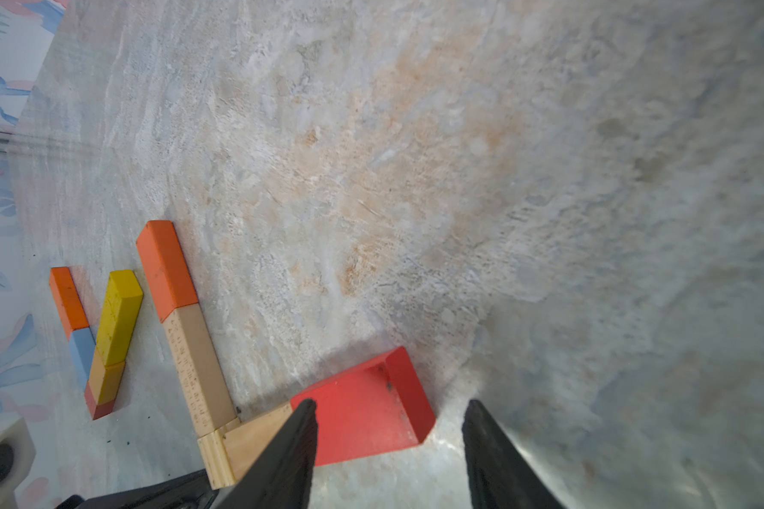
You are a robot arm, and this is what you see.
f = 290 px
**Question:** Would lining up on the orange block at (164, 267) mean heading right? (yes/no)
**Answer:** no

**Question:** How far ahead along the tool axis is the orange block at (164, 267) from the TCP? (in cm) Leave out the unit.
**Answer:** 10.1

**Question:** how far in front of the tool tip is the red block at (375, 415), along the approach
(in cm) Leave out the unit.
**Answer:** 0.8

